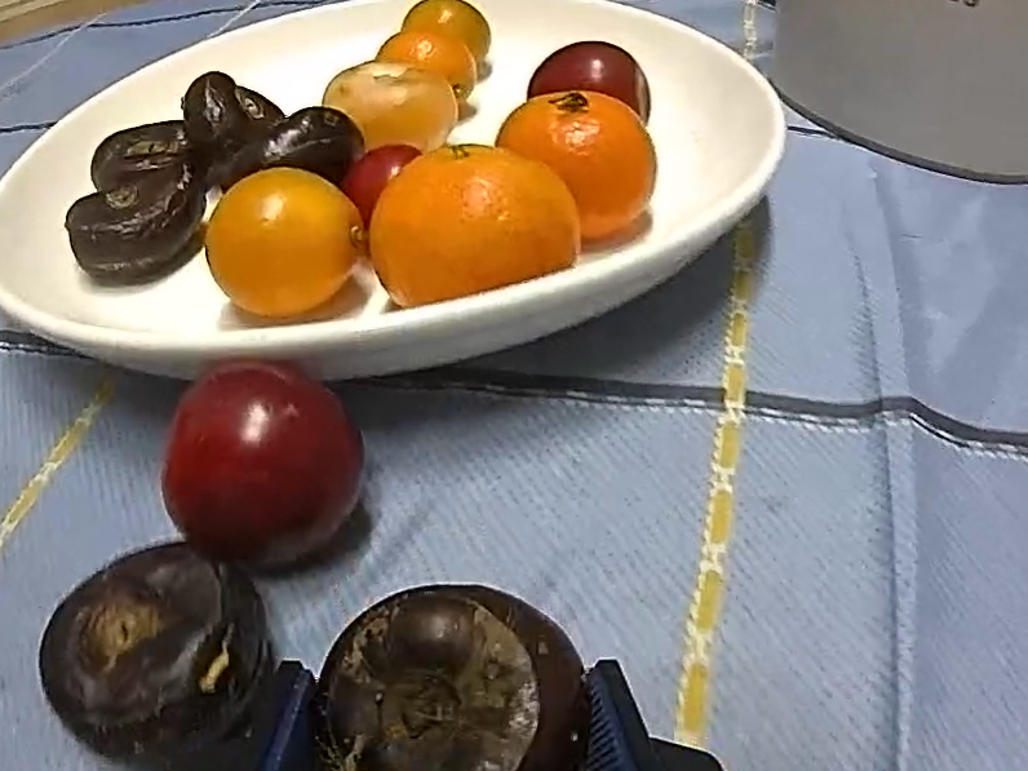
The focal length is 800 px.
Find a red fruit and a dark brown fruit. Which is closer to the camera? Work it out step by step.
Red fruit: at (264, 465), depth ≈ 13.5 cm
Dark brown fruit: at (451, 717), depth ≈ 10.9 cm
Comparison: 10.9 < 13.5
Closer: dark brown fruit
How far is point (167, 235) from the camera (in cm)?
21.2
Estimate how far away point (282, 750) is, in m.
0.10
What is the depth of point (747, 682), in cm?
13.1
